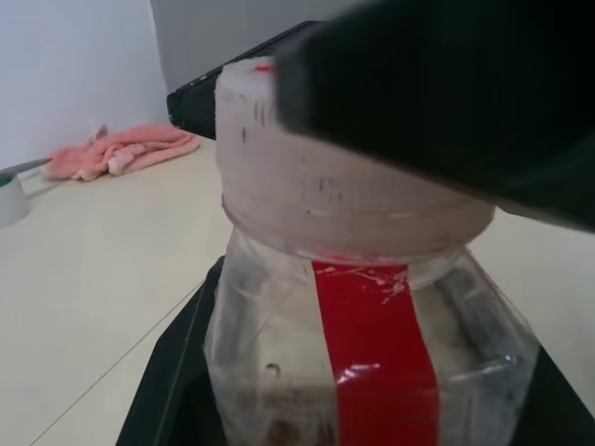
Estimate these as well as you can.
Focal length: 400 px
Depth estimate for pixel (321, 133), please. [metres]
Roughly 0.060 metres from the viewpoint.
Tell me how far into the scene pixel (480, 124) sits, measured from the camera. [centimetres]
Approximately 4.7 centimetres.
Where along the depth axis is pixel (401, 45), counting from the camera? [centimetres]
About 6.7 centimetres from the camera.
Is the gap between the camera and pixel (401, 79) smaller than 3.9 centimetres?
nope
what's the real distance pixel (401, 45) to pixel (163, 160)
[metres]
Looks like 0.604 metres.
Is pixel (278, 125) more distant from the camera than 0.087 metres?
nope
